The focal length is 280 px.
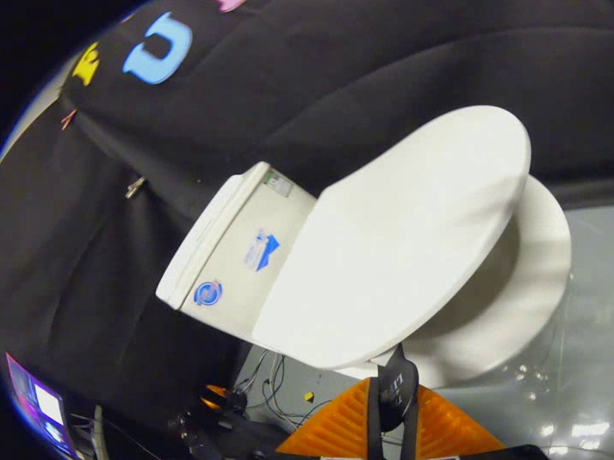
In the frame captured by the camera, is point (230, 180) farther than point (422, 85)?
Yes

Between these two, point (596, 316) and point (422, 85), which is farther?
point (422, 85)

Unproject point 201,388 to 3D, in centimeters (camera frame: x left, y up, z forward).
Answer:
(60.4, -84.0, 113.6)

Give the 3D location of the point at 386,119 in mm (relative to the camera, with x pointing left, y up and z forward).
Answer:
(-160, 299, 589)

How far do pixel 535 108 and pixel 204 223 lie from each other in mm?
750

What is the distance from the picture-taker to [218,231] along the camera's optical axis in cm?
49.1

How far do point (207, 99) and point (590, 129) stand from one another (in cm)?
97.4

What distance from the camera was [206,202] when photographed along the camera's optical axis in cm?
121.6

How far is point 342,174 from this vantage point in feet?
2.66

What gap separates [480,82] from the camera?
40.7 centimetres

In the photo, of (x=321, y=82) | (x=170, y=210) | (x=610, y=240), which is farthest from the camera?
(x=170, y=210)

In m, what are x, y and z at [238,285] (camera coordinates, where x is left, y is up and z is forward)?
(0.125, -0.106, 0.482)

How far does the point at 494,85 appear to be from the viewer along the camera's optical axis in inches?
15.55

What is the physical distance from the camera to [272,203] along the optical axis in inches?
22.34

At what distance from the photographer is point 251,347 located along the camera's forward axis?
4.474 feet

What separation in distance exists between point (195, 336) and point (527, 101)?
1.53 meters

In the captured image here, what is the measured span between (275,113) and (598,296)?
0.88m

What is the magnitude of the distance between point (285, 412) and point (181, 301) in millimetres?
778

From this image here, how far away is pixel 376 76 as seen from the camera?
19.86 inches

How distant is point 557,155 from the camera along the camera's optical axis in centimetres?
43.1

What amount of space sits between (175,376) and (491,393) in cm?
128.0

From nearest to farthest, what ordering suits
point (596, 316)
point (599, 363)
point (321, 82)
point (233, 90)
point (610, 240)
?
point (599, 363) < point (596, 316) < point (610, 240) < point (321, 82) < point (233, 90)

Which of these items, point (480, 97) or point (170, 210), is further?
point (170, 210)
